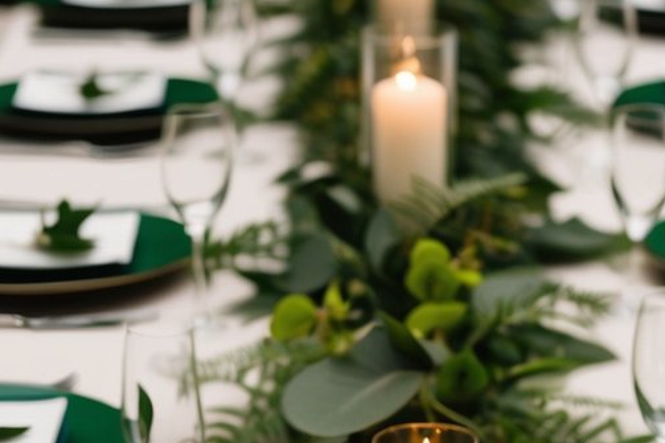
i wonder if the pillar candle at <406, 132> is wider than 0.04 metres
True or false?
True

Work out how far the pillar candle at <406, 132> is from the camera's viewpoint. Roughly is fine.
Roughly 2.7 metres.

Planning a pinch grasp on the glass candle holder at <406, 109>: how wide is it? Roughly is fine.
Looks like 0.1 metres.

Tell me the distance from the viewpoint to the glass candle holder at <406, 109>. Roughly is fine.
It's roughly 2.7 metres from the lens.

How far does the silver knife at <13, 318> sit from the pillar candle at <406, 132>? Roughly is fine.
They're about 0.4 metres apart.

